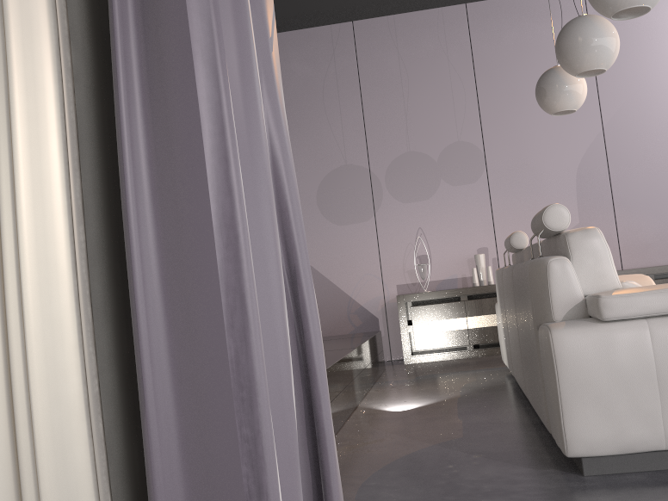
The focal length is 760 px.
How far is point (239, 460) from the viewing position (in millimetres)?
860

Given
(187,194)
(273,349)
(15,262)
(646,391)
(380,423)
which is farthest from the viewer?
(380,423)

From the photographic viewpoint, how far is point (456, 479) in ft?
7.90

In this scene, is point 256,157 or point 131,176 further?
point 256,157

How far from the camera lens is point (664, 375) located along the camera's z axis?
87.0 inches

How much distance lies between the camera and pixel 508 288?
12.0 ft

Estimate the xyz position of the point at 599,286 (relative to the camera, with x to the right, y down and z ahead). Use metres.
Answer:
(0.88, 0.12, 2.50)

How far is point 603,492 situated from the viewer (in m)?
2.09

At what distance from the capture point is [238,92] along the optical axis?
105cm

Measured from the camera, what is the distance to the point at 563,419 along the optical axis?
7.42 feet

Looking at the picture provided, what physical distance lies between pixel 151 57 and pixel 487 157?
5.84 m

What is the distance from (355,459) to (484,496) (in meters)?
0.77

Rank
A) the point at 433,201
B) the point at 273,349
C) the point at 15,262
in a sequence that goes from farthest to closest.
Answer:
the point at 433,201 → the point at 273,349 → the point at 15,262

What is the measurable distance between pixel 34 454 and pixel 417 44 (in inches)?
246

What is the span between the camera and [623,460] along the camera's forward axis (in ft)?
7.39

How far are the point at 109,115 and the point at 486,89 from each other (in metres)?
5.83

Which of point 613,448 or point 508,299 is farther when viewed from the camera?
point 508,299

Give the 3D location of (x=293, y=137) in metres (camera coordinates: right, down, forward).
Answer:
(-0.36, -1.00, 6.76)

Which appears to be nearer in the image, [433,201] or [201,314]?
[201,314]

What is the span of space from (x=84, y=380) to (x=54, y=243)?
158mm

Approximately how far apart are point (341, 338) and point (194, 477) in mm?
4635

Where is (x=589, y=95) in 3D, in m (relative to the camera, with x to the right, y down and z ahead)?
(2.16, -1.31, 6.38)

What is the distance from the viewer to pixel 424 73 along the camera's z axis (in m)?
6.60
